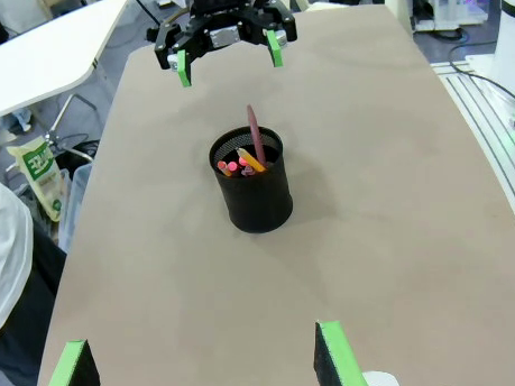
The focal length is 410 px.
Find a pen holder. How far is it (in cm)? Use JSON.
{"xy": [259, 203], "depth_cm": 44.6}
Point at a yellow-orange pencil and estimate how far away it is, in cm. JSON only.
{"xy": [245, 155], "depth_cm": 41.7}
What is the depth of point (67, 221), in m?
1.755
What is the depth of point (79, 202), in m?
1.879
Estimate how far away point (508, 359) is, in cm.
30.8
